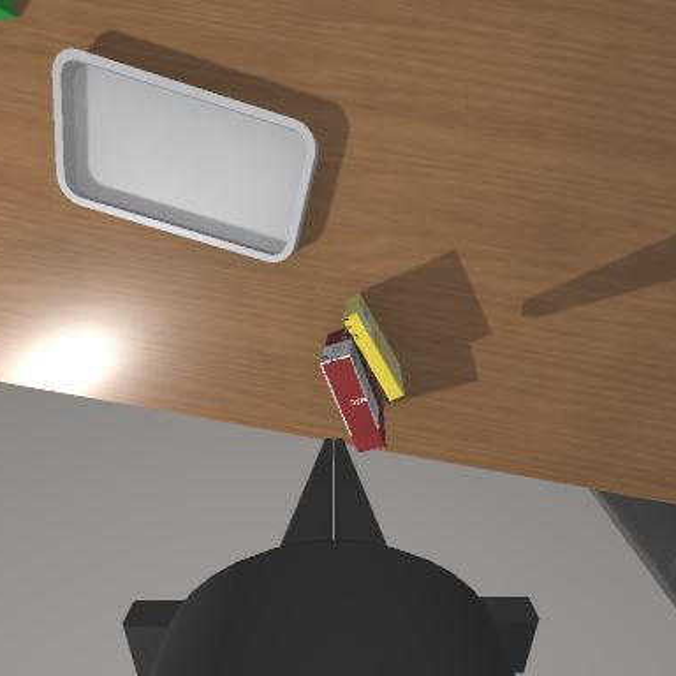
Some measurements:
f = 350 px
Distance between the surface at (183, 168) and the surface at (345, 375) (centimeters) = 14
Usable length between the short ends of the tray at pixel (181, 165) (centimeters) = 12
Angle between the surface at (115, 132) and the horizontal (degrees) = 0
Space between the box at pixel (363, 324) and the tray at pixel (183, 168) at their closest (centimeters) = 4
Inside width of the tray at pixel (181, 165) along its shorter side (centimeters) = 6
